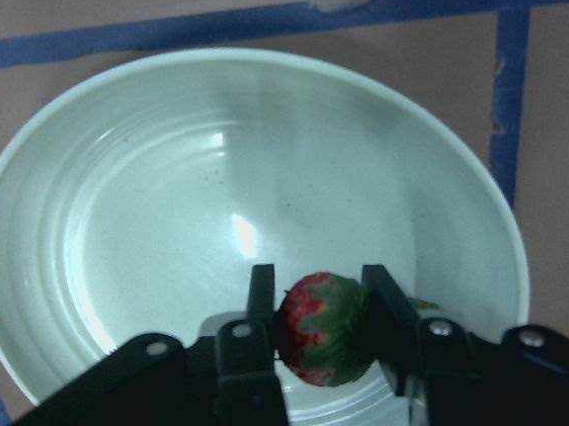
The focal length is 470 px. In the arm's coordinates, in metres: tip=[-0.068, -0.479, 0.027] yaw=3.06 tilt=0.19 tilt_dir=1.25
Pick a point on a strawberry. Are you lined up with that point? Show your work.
Strawberry: at (322, 315)
Where the gripper would land: (322, 296)
Error right in the image: about 0.000 m
Error up in the image: about 0.015 m (measured parallel to the ground, though from here the point appears below the landing spot)
Image right, in the arm's axes = (cos(yaw), sin(yaw)) = (cos(3.06), sin(3.06)) = (-0.997, 0.082)
Image up, in the arm's axes = (-sin(yaw), cos(yaw)) = (-0.082, -0.997)
Move = error right * image right + error up * image up = 0.000 * (-0.997, 0.082) + 0.015 * (-0.082, -0.997) = (-0.001, -0.015) m
Target = tip + move = (-0.068, -0.479) + (-0.001, -0.015) = (-0.069, -0.494) m
Distance to move = sqrt((-0.001)^2 + (-0.015)^2) = 0.015 m
Lined up (within 0.02 m)? 0.015 < 0.02, so yes
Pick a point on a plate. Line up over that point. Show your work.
Plate: at (184, 168)
Where the gripper would land: (322, 296)
Error right in the image: about -0.049 m
Error up in the image: about 0.037 m
Image right, in the arm's axes = (cos(yaw), sin(yaw)) = (cos(3.06), sin(3.06)) = (-0.997, 0.082)
Image up, in the arm's axes = (-sin(yaw), cos(yaw)) = (-0.082, -0.997)
Move = error right * image right + error up * image up = -0.049 * (-0.997, 0.082) + 0.037 * (-0.082, -0.997) = (0.046, -0.041) m
Target = tip + move = (-0.068, -0.479) + (0.046, -0.041) = (-0.022, -0.520) m
Distance to move = sqrt(0.046^2 + (-0.041)^2) = 0.062 m
Lined up to begin with (within 0.02 m)? 0.062 >= 0.02, so no
